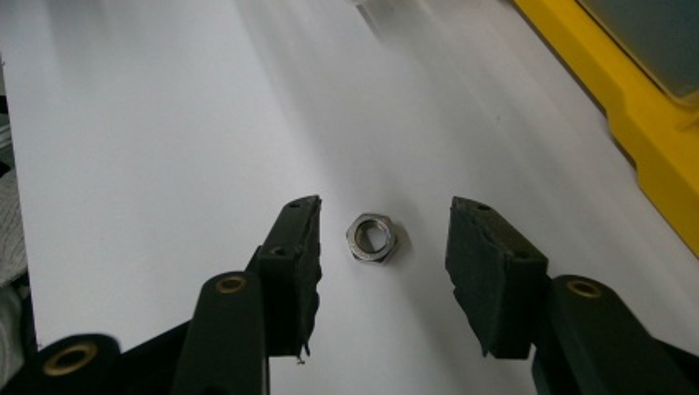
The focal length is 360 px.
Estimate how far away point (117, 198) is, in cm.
19.8
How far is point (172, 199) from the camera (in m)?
0.191
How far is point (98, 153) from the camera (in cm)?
21.1
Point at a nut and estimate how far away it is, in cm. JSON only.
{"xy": [368, 252], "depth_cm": 15.5}
